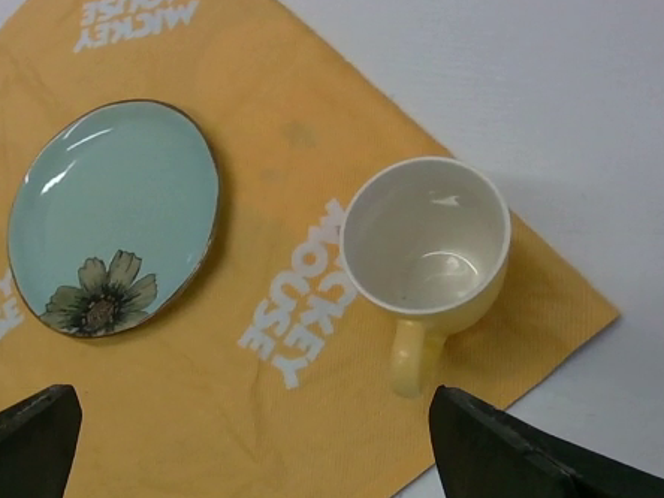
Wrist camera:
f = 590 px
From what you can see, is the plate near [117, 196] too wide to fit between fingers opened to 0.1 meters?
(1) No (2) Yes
(2)
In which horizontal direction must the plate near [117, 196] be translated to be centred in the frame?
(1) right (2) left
(1)
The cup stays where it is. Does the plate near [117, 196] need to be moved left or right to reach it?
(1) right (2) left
(1)
